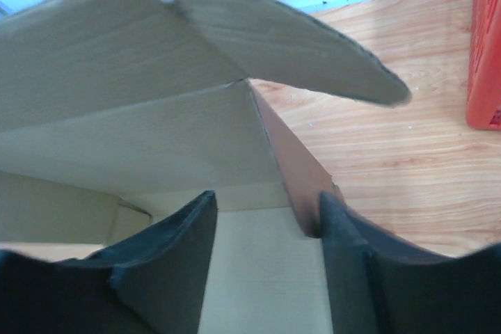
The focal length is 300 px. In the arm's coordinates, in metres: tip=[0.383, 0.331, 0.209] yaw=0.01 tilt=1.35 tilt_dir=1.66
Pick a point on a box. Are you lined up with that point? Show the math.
Box: at (88, 166)
Going straight down, the gripper lands at: (321, 258)
Error right in the picture ≈ -0.134 m
Error up in the picture ≈ 0.044 m
Picture right, in the arm's axes = (cos(yaw), sin(yaw)) = (cos(0.01), sin(0.01)) = (1.000, 0.010)
Picture up, in the arm's axes = (-sin(yaw), cos(yaw)) = (-0.010, 1.000)
Move = error right × picture right + error up × picture up = -0.134 × (1.000, 0.010) + 0.044 × (-0.010, 1.000) = (-0.134, 0.043) m
New position = tip + move = (0.383, 0.331) + (-0.134, 0.043) = (0.249, 0.374) m
Distance to move = √((-0.134)² + 0.043²) = 0.141 m
Lined up (within 0.02 m)? 0.141 ≥ 0.02, so no
